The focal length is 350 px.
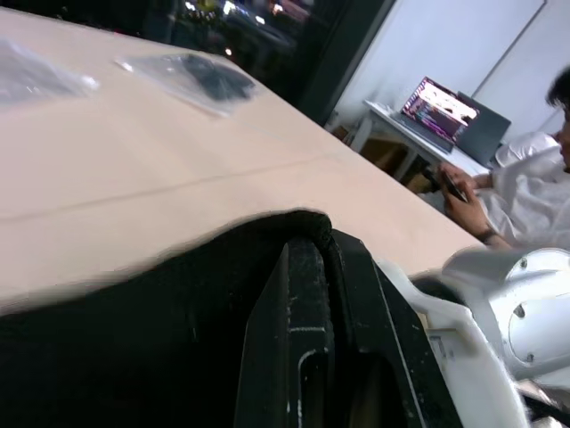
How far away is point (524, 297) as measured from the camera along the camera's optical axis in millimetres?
140

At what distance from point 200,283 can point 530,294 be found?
0.432 ft

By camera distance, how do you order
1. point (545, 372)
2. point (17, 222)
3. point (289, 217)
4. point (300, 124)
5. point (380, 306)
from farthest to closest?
point (300, 124) → point (17, 222) → point (545, 372) → point (289, 217) → point (380, 306)

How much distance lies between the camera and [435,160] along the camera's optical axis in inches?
40.70

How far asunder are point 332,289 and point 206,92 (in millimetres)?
586

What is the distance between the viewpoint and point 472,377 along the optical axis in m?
0.100

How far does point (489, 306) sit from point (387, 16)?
3.924 feet

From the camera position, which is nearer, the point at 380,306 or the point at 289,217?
the point at 380,306

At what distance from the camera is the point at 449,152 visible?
1065mm

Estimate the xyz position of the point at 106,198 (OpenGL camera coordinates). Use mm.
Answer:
(-147, 13, -290)

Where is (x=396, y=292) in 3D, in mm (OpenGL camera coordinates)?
(23, -16, -69)

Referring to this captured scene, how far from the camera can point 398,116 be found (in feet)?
3.783

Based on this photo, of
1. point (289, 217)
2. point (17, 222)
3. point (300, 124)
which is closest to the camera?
point (289, 217)

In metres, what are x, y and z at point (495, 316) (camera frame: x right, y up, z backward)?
(0.082, -0.040, -0.134)

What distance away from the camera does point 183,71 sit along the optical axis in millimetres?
619

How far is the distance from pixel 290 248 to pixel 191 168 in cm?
33.8

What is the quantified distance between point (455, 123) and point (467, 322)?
1176mm

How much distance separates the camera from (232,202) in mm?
377

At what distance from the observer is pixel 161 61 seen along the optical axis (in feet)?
2.031

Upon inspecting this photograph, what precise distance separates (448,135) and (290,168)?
84.6 cm

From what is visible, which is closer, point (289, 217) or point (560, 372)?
point (289, 217)

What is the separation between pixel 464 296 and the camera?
5.67 inches

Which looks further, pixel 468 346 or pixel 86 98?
pixel 86 98
